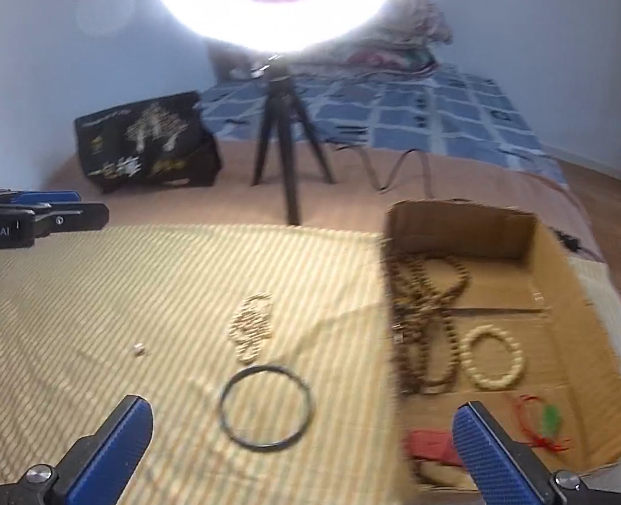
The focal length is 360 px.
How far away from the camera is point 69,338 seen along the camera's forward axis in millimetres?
299

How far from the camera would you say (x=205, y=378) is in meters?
0.268

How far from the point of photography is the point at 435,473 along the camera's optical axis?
0.516 ft

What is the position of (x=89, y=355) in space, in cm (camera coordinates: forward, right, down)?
(28.3, -20.6, 9.1)

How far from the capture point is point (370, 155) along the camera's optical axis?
1.885 ft

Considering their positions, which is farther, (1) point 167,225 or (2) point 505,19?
(2) point 505,19

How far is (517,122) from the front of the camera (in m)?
0.822

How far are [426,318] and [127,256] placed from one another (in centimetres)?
33.8

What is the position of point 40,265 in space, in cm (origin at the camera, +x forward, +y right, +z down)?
(39.3, -36.3, 0.7)

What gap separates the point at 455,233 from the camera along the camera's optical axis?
0.347 meters

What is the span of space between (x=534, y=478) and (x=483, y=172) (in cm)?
55.4

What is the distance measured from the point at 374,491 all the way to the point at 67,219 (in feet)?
0.838

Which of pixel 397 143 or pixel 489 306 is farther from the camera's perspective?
pixel 397 143

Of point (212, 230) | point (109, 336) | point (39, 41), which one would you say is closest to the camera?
point (109, 336)

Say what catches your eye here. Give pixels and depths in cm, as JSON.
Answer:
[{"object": "striped cloth", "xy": [118, 296], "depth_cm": 34.3}, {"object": "cardboard box", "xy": [578, 290], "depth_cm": 24.7}]

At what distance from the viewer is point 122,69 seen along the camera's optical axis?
748 mm

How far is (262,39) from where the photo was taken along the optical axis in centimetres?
34.0

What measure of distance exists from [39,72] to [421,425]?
33.29 inches
